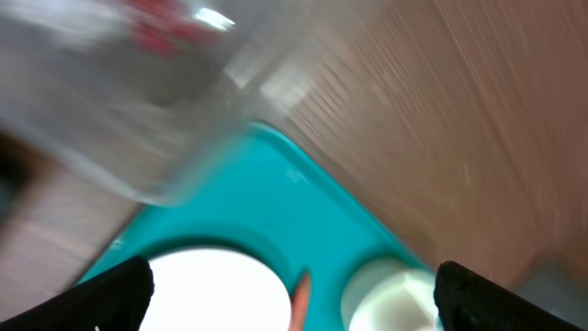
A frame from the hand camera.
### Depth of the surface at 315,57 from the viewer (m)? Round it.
0.25 meters.

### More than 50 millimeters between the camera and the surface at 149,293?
Yep.

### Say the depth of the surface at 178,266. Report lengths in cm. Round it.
27 centimeters.

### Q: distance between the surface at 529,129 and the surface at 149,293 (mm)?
420 millimeters.

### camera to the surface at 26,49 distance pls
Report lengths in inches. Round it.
8 inches.

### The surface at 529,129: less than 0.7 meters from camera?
Yep.

